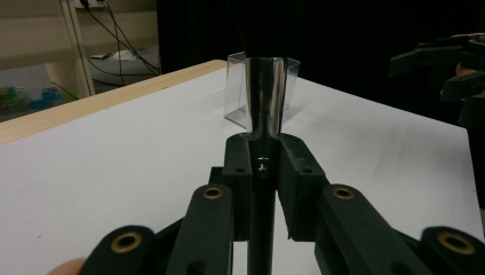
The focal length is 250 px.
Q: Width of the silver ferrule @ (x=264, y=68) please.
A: 0.012 m
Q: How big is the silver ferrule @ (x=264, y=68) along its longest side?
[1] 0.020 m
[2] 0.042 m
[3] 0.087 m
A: [2]
